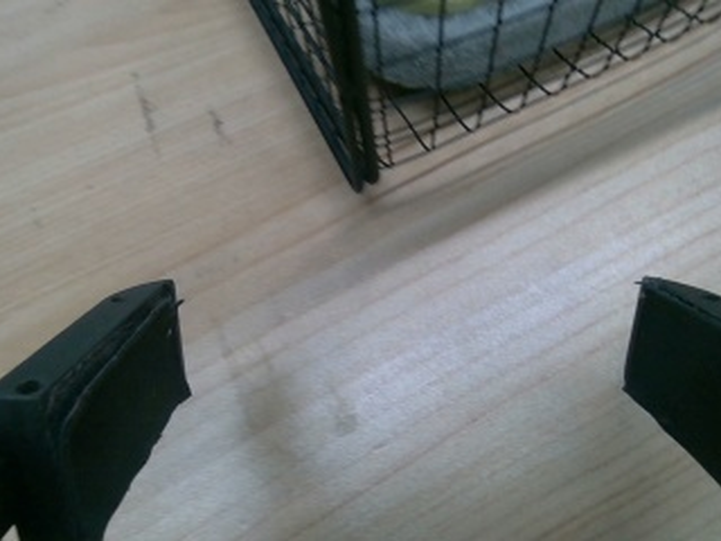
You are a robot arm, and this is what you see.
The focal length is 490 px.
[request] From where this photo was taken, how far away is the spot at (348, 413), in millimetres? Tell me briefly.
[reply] The spot at (348, 413) sits 118 millimetres from the camera.
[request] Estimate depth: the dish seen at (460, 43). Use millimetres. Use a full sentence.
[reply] The dish seen at (460, 43) is at a depth of 132 millimetres.
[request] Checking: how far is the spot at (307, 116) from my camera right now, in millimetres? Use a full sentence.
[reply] From the lens, the spot at (307, 116) is about 156 millimetres away.
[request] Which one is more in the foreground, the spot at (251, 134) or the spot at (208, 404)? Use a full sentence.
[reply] In the comparison between the spot at (251, 134) and the spot at (208, 404), the closer to the camera is the spot at (208, 404).
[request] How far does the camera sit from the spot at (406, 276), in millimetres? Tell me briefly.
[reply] The spot at (406, 276) sits 131 millimetres from the camera.
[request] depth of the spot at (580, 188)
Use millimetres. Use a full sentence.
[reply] Seen from the camera, the spot at (580, 188) lies at a depth of 136 millimetres.
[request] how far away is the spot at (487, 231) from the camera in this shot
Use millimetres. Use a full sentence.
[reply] The spot at (487, 231) appears at a camera distance of 134 millimetres.
